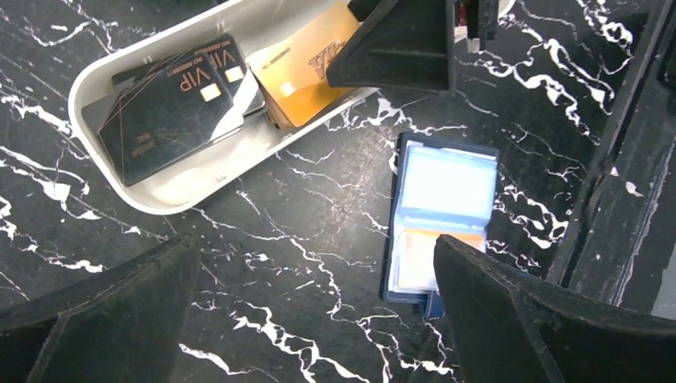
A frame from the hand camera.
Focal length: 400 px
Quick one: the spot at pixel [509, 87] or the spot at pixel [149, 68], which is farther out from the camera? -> The spot at pixel [509, 87] is farther.
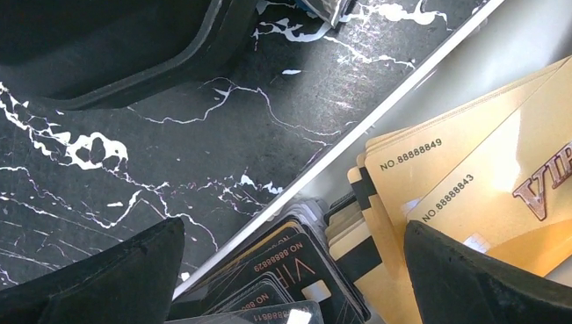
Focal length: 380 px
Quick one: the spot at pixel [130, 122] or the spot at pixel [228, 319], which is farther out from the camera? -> The spot at pixel [130, 122] is farther.
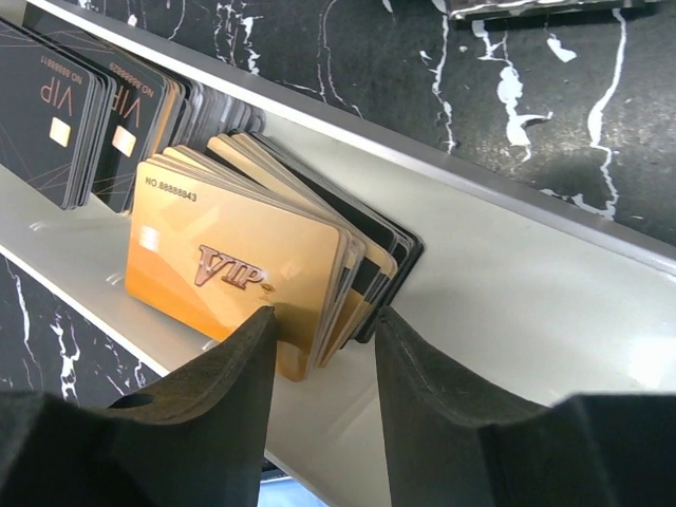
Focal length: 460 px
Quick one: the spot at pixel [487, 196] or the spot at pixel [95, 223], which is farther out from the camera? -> The spot at pixel [95, 223] is farther.
